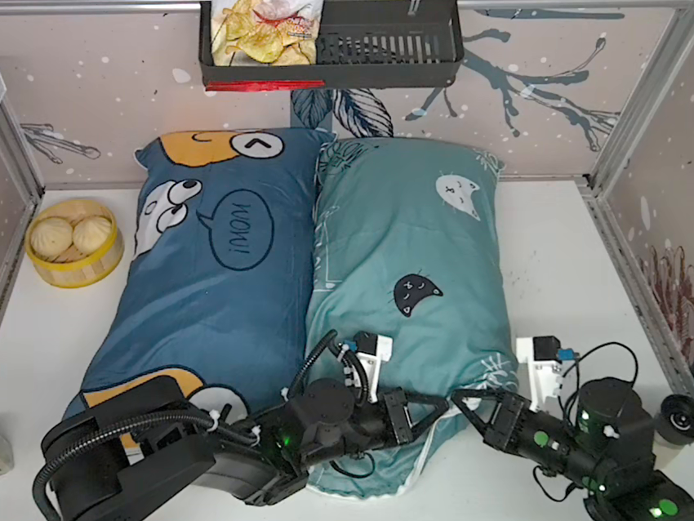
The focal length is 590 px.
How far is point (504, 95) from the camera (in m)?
1.14
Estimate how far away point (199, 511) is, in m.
0.85
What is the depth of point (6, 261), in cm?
118.0
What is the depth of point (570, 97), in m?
1.13
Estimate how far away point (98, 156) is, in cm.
123.3
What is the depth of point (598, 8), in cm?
98.9
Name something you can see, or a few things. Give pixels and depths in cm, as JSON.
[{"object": "blue cartoon pillow", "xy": [211, 296], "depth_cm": 89.2}, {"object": "teal cat pillow", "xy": [407, 243], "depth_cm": 91.0}, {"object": "black round knob", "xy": [681, 419], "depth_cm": 78.9}, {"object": "yellow tub of biscuits", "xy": [72, 243], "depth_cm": 108.6}]
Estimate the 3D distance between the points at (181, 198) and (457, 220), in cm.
46.1
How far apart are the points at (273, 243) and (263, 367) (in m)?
0.21
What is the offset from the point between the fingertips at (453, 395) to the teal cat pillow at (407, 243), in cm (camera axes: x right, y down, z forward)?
-3.1, -19.5, 13.8
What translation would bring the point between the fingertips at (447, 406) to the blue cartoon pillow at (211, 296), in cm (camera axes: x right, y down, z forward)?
-32.3, -13.1, 11.5
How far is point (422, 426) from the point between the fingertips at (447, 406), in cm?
5.3
